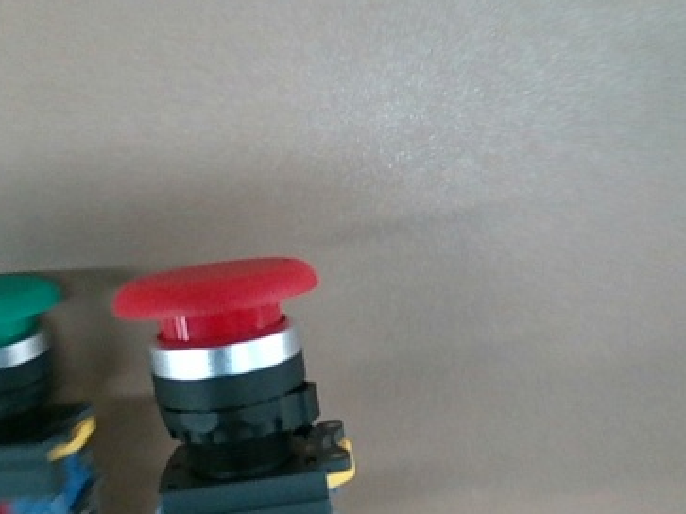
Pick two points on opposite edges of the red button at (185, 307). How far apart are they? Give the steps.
Real span ≈ 3.6 cm
Endpoints: (120, 316), (306, 292)
Span in the image = √((306 - 120)² + (316 - 292)²) = 188 px
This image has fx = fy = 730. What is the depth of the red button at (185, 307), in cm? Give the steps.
Depth = focal length · real span / span in the image = 730 · 3.6 / 188 = 14.0 cm
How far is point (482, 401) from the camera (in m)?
0.217
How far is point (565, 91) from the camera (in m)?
0.197
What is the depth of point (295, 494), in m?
0.139
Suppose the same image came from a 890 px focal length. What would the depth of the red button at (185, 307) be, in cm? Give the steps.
Depth = focal length · real span / span in the image = 890 · 3.6 / 188 = 17.0 cm
